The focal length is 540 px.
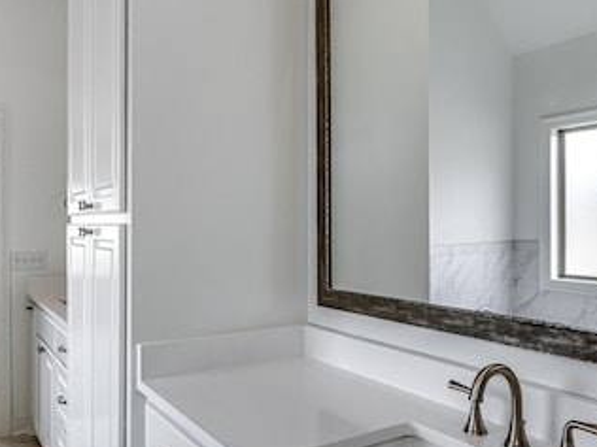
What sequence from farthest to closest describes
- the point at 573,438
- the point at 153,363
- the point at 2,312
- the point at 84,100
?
the point at 2,312
the point at 84,100
the point at 153,363
the point at 573,438

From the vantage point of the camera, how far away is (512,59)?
1.12 m

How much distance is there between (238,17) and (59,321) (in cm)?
150

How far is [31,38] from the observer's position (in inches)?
129

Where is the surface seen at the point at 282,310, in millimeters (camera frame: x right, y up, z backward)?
(-50, -267, -1636)

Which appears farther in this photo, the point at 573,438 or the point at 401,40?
the point at 401,40

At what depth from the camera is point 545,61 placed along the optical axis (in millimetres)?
1060

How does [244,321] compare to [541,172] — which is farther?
[244,321]

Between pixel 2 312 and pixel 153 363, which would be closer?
pixel 153 363

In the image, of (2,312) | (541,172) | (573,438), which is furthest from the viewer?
(2,312)

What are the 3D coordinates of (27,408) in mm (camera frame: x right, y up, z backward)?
(-1632, -1117, -3184)

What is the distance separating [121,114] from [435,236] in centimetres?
88

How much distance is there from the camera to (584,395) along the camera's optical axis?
955 millimetres

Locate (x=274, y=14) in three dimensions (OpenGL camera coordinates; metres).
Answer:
(-0.07, 0.62, -1.63)

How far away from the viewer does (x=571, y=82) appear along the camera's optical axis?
1.02 m

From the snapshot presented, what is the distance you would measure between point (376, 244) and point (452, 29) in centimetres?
57

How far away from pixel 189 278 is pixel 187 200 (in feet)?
0.69

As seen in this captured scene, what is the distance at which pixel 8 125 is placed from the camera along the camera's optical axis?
125 inches

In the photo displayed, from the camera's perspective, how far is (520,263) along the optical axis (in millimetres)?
1086

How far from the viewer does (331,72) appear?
1.60m

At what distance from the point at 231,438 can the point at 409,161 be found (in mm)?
811

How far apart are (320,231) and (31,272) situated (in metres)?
2.35

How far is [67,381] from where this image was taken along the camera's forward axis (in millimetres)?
2118
